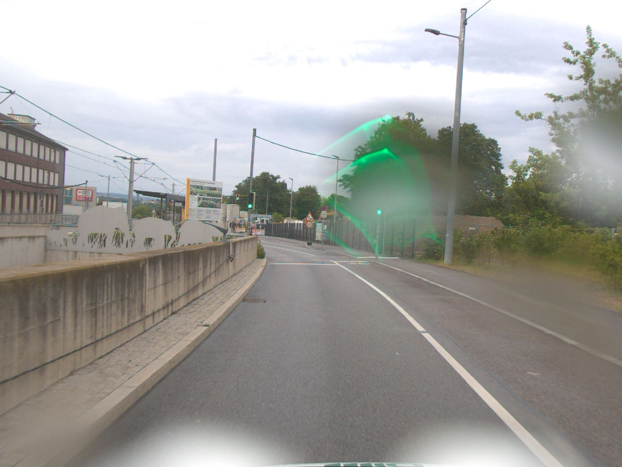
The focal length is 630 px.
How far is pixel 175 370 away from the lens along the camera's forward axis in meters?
6.68

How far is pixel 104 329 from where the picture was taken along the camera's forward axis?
659cm

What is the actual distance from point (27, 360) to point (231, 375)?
2.33 m

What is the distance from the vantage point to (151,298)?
8400 millimetres

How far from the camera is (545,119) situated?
34.7 metres

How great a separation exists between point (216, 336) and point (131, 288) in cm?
175

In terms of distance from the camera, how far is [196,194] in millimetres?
48947

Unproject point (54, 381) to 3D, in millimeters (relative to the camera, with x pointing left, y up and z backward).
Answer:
(2154, -1186, -5403)

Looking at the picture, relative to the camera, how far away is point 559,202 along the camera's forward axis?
3278 cm

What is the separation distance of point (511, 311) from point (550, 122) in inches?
1024

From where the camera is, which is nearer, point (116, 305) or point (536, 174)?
point (116, 305)

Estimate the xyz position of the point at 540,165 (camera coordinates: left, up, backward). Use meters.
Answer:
(-13.03, 3.64, -35.01)

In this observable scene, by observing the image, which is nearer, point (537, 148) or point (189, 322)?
point (189, 322)

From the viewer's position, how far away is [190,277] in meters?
11.2

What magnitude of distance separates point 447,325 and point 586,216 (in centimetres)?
2574

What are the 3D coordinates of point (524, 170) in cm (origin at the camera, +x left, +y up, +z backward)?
(-1196, 336, -3469)

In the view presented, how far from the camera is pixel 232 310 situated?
11370mm

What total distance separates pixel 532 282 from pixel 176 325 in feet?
43.0

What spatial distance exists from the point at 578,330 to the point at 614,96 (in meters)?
27.5

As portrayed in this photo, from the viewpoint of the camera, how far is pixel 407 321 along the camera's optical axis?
10.7 meters

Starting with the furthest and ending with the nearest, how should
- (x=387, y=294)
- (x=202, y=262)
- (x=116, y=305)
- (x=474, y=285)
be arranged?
(x=474, y=285), (x=387, y=294), (x=202, y=262), (x=116, y=305)

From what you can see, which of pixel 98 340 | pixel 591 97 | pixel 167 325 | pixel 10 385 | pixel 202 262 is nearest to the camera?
pixel 10 385
